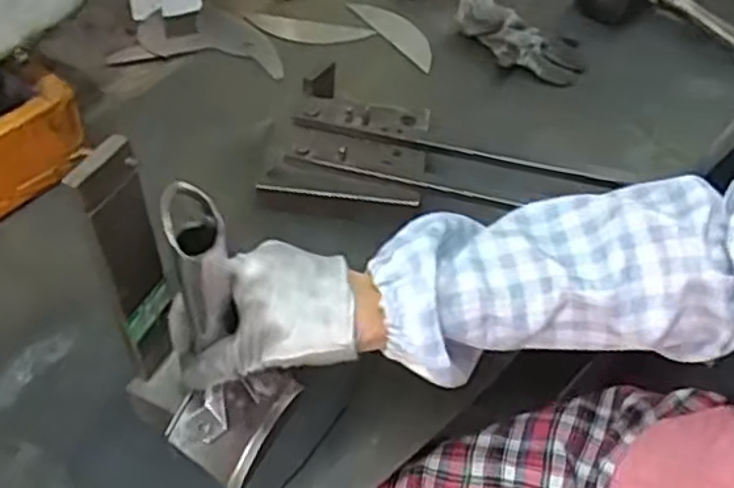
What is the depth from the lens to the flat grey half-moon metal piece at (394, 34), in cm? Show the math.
Edge pixels: (349, 3), (430, 70)
True size across the view ≈ 11.4 cm
Size in the image = √((430 - 349)² + (70 - 3)²) = 105 px
Focal length ≈ 750 px
Depth = focal length × true size / size in the image = 750 × 11.4 / 105 = 81.4 cm
